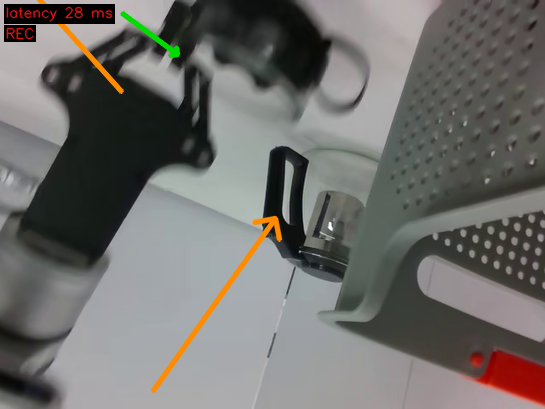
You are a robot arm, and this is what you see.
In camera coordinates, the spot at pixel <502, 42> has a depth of 21.0 centimeters.
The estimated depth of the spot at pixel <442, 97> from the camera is 24.2 centimeters.
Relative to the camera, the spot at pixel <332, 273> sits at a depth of 49.7 centimeters.
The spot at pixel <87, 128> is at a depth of 29.8 centimeters.
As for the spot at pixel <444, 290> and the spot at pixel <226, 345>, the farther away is the spot at pixel <226, 345>.
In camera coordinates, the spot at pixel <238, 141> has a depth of 58.4 centimeters.
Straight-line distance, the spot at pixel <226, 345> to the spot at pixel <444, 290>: 42.9 centimeters.
